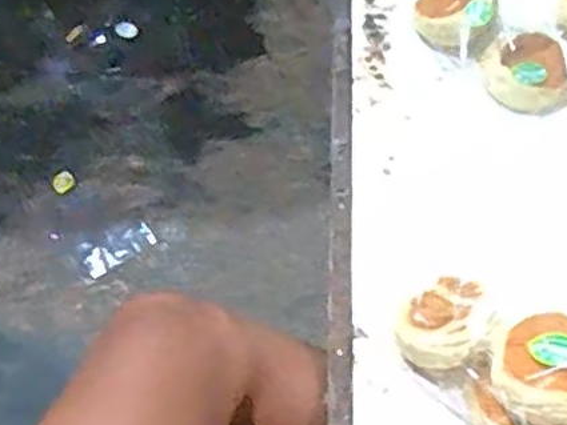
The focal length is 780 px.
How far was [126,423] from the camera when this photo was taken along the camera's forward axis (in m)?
0.574

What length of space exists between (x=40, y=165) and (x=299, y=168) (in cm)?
43.6

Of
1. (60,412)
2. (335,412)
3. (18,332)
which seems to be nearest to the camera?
(60,412)

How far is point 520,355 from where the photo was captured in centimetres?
57.4

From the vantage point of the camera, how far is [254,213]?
1109 mm

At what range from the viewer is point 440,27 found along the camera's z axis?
0.836m

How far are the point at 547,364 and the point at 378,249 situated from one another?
0.713 ft

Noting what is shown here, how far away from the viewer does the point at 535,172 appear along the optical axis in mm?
781

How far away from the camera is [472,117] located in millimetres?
810

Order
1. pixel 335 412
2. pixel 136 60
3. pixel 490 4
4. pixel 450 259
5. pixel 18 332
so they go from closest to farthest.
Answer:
pixel 335 412 < pixel 450 259 < pixel 490 4 < pixel 18 332 < pixel 136 60

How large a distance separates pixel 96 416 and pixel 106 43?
2.950 feet

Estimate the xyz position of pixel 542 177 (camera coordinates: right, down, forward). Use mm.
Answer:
(264, -35, 777)

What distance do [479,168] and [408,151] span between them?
0.247 ft

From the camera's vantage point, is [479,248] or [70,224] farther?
[70,224]

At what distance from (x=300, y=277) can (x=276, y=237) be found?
8.5 cm

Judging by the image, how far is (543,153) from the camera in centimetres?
78.4

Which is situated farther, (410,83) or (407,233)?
(410,83)

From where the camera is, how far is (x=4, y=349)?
3.546 ft

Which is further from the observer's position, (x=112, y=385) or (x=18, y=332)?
(x=18, y=332)

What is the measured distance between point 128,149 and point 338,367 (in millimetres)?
658

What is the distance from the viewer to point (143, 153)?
1196mm

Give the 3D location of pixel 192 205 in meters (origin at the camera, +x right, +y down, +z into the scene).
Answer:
(-0.129, -0.010, 1.135)

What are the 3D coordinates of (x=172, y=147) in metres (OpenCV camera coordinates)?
(-0.163, -0.098, 1.179)
